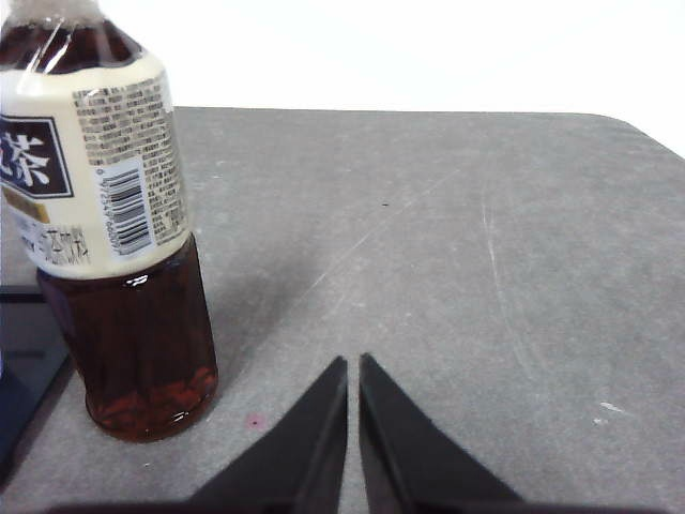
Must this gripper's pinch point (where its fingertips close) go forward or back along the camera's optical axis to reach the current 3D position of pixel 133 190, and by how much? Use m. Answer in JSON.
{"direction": "forward", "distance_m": 0.048}

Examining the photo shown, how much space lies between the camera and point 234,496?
0.219 ft

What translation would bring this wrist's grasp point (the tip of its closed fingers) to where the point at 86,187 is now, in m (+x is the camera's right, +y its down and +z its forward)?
(-0.090, -0.052, 0.039)

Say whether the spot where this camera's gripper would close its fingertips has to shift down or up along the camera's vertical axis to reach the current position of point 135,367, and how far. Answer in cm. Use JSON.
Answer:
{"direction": "down", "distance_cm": 1.9}

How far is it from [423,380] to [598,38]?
581mm

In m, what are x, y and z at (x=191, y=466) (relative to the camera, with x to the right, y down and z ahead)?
(-0.075, 0.098, 0.226)

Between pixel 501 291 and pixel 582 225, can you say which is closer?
pixel 501 291

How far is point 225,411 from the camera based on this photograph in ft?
0.830

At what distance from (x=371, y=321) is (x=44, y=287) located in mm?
186

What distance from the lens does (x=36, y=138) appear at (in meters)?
0.151

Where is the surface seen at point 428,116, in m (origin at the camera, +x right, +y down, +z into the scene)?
(0.110, -0.198, 0.688)

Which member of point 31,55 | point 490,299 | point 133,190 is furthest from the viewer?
point 490,299

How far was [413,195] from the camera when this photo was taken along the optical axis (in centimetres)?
47.3

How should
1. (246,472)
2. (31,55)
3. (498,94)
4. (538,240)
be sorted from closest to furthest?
(246,472)
(31,55)
(538,240)
(498,94)

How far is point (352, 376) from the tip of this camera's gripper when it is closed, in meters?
0.159

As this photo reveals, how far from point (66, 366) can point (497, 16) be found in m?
0.612

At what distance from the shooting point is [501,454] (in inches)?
9.39

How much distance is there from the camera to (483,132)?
63.7 centimetres

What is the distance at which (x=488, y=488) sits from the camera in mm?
68

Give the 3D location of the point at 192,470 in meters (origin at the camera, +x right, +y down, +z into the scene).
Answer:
(-0.074, 0.100, 0.225)

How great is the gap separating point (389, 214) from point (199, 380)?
24.7 centimetres

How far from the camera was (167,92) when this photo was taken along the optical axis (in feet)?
0.572

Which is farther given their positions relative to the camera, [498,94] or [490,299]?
[498,94]

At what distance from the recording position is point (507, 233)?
1.370 ft

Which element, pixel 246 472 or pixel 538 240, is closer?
pixel 246 472

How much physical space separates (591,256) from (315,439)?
37.1 centimetres

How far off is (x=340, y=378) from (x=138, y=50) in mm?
135
